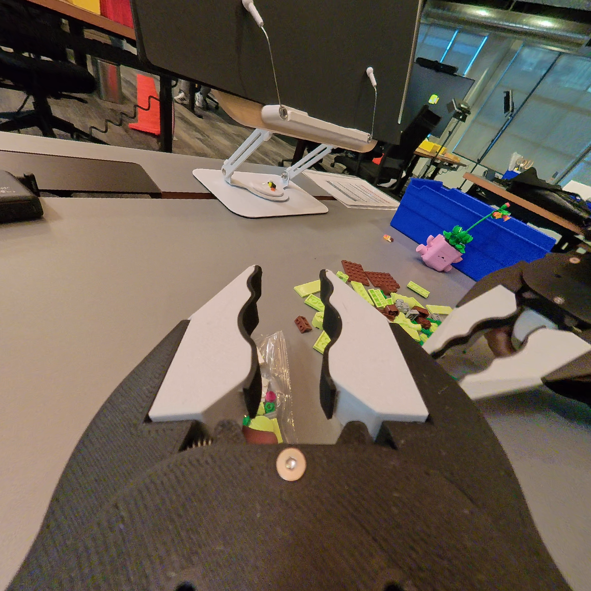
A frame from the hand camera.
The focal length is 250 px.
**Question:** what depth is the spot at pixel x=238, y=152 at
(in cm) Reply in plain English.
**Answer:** From the viewpoint of this photo, the spot at pixel x=238, y=152 is 38.1 cm away.

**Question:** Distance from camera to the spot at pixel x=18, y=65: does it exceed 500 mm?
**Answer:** yes

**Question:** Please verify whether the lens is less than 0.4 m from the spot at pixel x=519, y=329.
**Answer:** yes

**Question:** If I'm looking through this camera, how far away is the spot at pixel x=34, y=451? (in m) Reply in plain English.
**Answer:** The z-distance from the camera to the spot at pixel x=34, y=451 is 0.122 m.

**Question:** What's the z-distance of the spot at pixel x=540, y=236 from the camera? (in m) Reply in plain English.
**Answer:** Along the camera's viewing axis, the spot at pixel x=540, y=236 is 0.543 m out.

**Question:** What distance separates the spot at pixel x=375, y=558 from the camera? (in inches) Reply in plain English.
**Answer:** The depth of the spot at pixel x=375, y=558 is 1.5 in.

